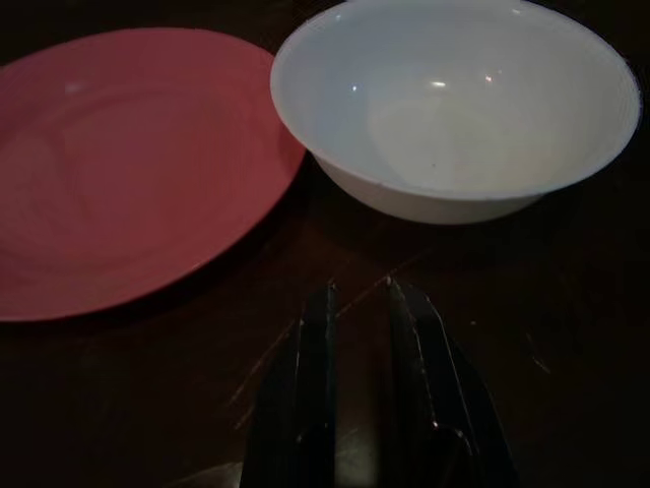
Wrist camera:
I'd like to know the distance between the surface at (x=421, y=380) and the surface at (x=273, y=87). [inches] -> That's roughly 5.6 in.
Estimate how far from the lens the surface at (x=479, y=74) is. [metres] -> About 0.219 m from the camera.
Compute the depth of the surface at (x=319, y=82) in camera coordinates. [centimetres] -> The camera is 19.6 cm from the surface at (x=319, y=82).
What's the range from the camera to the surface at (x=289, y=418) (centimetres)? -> I'd estimate 6.7 cm.
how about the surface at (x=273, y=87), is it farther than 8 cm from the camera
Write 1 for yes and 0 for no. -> 1
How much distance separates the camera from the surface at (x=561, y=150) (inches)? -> Its depth is about 6.9 in.
